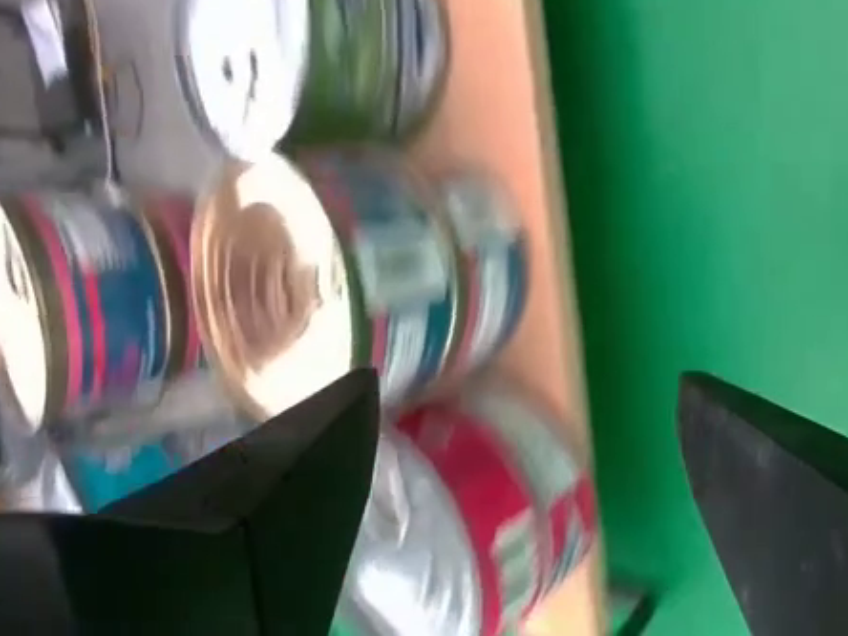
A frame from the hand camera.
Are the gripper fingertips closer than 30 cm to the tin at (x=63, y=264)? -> Yes
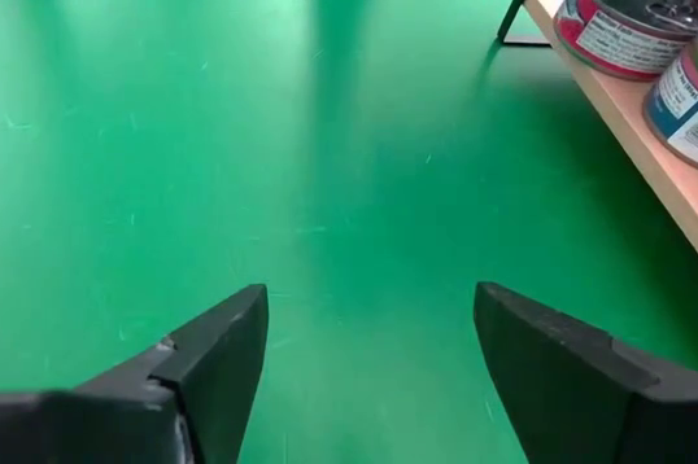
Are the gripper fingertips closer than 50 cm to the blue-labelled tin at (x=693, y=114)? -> Yes
